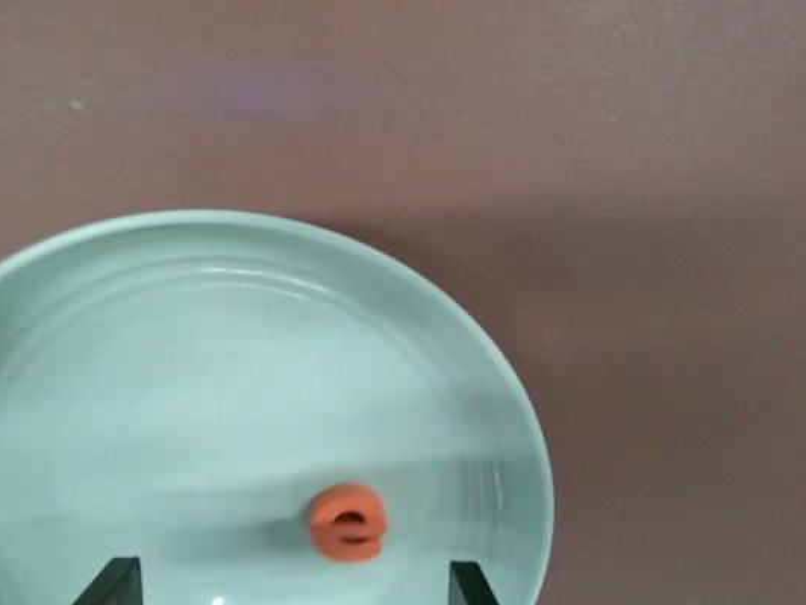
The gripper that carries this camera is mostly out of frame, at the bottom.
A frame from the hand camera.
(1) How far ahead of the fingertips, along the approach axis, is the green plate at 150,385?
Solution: 20 millimetres
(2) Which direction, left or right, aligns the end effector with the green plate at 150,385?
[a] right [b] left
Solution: b
